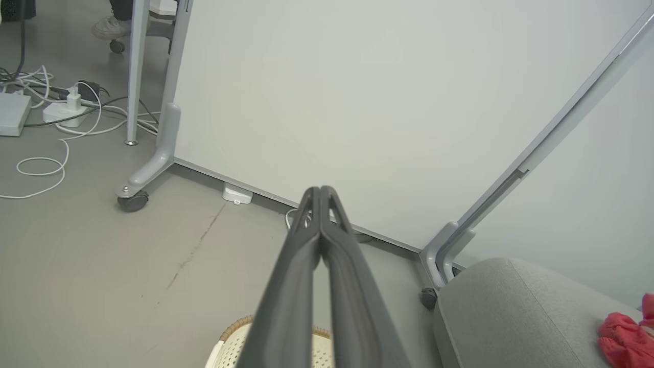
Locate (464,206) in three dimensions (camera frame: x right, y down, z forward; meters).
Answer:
(0.460, 0.099, 0.830)

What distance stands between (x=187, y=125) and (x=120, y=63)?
1.04 m

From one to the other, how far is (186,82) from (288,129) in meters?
0.29

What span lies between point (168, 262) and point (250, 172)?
12.83 inches

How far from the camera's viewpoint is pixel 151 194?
0.71 m

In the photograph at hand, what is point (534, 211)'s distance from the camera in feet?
2.72

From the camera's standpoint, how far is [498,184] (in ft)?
2.58

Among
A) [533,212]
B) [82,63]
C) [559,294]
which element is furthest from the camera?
[82,63]

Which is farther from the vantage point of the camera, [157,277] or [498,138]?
[498,138]

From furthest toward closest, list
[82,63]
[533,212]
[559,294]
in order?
1. [82,63]
2. [533,212]
3. [559,294]

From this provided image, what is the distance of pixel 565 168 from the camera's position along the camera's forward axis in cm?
74.3

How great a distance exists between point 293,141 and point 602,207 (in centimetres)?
106.3

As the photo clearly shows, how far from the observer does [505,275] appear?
1.856ft

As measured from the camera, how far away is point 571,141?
700 mm

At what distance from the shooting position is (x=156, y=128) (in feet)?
3.12

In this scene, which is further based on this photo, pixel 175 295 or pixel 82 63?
pixel 82 63

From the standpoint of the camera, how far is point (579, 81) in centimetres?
61.8

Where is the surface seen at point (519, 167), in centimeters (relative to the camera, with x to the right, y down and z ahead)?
(59.3, -2.7, 75.7)

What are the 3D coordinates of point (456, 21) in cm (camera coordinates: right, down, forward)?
(29.8, -35.9, 56.5)

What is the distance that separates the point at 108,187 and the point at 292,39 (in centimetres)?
63.3

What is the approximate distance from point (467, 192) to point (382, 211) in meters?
0.28

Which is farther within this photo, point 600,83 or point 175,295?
point 600,83

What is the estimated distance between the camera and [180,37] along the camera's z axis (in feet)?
1.96
